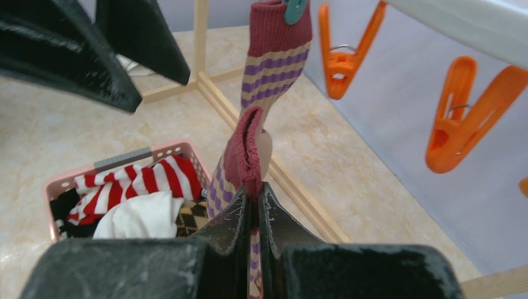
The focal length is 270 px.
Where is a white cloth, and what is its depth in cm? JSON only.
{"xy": [142, 218], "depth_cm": 34.7}
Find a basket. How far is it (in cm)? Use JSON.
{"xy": [57, 185], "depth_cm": 36.3}
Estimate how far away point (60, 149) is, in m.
0.48
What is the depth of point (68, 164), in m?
0.46
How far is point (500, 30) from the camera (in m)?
0.09
